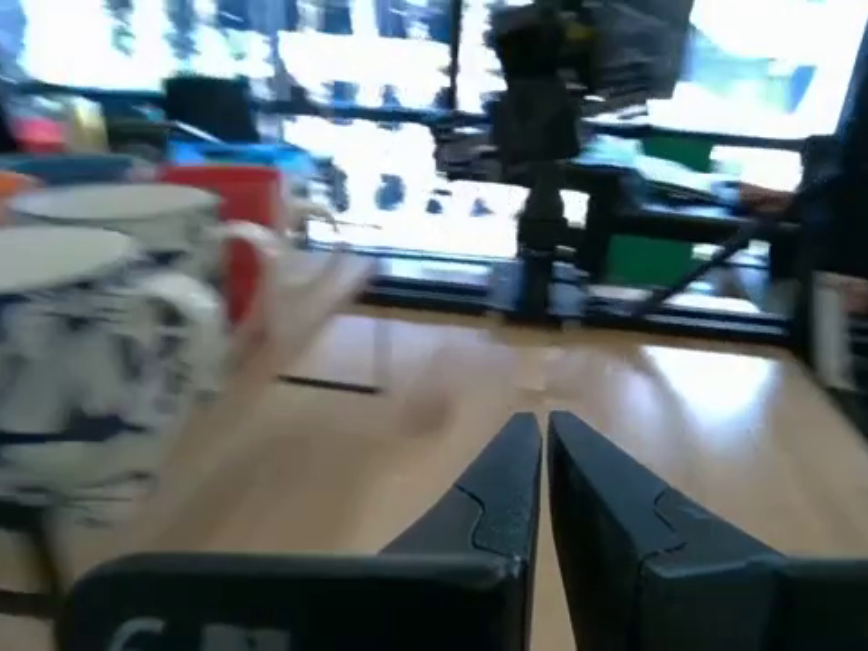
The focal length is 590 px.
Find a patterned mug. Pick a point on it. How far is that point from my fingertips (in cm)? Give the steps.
Where the fingertips would meet: pixel (538, 434), depth ≈ 11.0 cm
Patterned mug: pixel (58, 335), depth ≈ 18.8 cm
Ahead = object depth − fingertip depth = 18.8 − 11.0 = 7.8 cm
Right of the fingertips ≈ -14.8 cm
Down from the fingertips ≈ -1.8 cm
Distance = √(ahead² + right² + down²) = √(7.8² + (-14.8)² + (-1.8)²) = 16.8 cm
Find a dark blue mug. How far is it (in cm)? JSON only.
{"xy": [58, 169], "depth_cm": 38.6}
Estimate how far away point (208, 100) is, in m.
2.93
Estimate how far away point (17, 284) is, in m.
0.18
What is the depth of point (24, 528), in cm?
21.0
